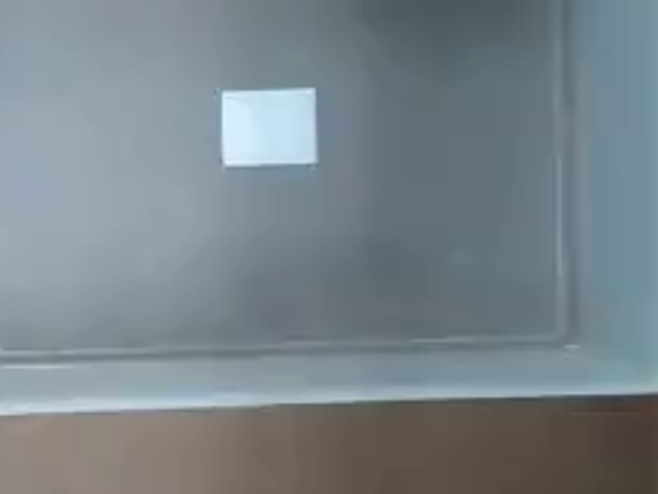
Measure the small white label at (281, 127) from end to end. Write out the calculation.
Actual size ≈ 4.4 cm
Endpoints: (223, 127), (314, 127)
Apparent size = 314 − 223 = 91 px
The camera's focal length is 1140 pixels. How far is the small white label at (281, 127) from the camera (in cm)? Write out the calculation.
Distance = focal length × actual size / apparent size = 1140 × 4.4 / 91 = 55.1 cm
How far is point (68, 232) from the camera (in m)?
0.56
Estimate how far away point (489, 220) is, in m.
0.56
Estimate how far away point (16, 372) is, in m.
0.54
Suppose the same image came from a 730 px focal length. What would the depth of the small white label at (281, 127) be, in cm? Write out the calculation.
Distance = focal length × actual size / apparent size = 730 × 4.4 / 91 = 35.3 cm
